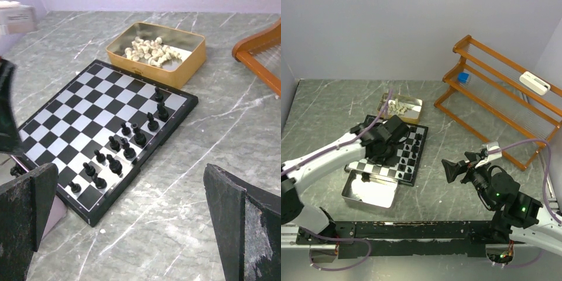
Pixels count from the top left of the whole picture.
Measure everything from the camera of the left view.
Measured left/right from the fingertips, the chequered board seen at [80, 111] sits eleven centimetres to the left.
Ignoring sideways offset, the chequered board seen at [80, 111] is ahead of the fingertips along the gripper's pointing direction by twenty-nine centimetres.
